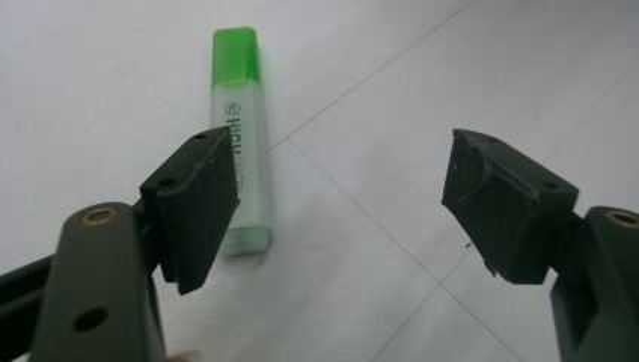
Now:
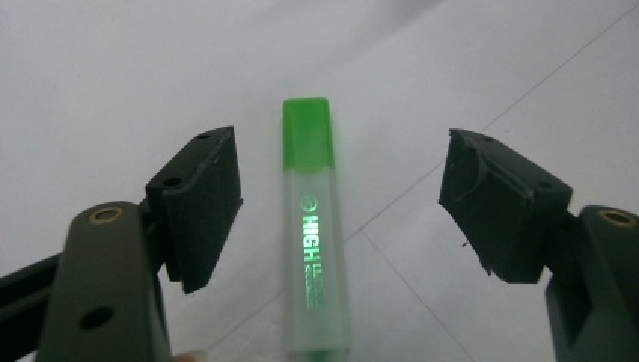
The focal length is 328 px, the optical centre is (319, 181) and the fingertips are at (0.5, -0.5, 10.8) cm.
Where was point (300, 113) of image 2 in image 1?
[228, 40]
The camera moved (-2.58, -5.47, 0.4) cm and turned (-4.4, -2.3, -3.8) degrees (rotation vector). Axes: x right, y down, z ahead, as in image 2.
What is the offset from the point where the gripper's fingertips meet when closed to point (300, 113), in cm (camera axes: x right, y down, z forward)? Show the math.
Same point in image 1: (228, 40)
Lens distortion: small
Without the rotation = (228, 40) rotated by (4.4, 2.3, 3.8) degrees = (249, 5)
Parallax in y = 5 - 113 = -108 px
Pixels from centre = 5 - 181 = -176 px
Depth = (focal length * move down - pixels from centre * move ahead) / parallax = (328 * (-5.47) - (-176) * 0.4) / (-108) = (-1794.16 - (-70.4)) / (-108) = -1723.76 / (-108) = 16.0 cm
Right of the camera = (x - centre x) * depth / focal length = (300 - 319) * 16.0 / 328 = -0.9 cm
Down from the camera = (y - centre y) * depth / focal length = (113 - 181) * 16.0 / 328 = -3.3 cm
Offset = (right, down, depth) - fingertips = (-0.9, -3.3, 16.0) - (0.5, -0.5, 10.8) = (-1.4, -2.8, 5.2) cm
Between the fingers? no
